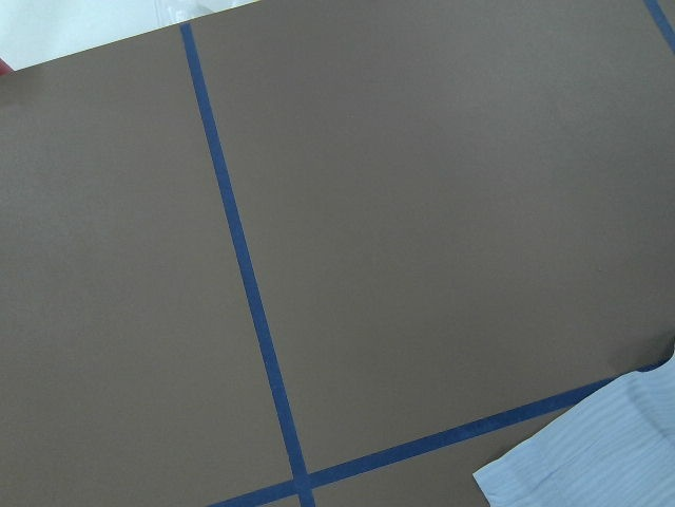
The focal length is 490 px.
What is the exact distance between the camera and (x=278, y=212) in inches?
15.50

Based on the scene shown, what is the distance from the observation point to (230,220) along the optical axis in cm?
39.4

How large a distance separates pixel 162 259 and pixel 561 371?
31.2 centimetres

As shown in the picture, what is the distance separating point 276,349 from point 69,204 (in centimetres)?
21.1

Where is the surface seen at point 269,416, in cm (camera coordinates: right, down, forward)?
(-4.9, 11.6, 35.4)

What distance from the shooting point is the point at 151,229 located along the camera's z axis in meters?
0.40

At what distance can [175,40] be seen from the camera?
1.438 ft

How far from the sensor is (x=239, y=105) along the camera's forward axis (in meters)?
0.42

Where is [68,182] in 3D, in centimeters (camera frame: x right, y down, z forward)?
(-22.5, -6.2, 40.8)

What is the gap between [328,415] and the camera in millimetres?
353

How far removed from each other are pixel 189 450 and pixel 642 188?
39.8 centimetres

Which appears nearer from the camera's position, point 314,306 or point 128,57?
point 314,306

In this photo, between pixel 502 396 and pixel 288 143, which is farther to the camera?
pixel 288 143

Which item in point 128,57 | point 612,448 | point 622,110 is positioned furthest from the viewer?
point 128,57

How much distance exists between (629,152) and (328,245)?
0.830 feet

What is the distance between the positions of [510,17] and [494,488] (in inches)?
15.05

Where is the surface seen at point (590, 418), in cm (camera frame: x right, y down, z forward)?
(17.6, 11.4, 34.3)

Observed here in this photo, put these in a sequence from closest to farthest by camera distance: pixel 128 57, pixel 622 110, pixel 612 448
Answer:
pixel 612 448 → pixel 622 110 → pixel 128 57

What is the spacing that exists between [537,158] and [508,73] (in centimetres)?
8.1

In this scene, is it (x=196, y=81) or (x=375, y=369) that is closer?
(x=375, y=369)

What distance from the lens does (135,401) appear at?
0.36m

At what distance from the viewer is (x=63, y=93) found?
1.411ft

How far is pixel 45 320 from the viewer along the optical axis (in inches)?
14.92
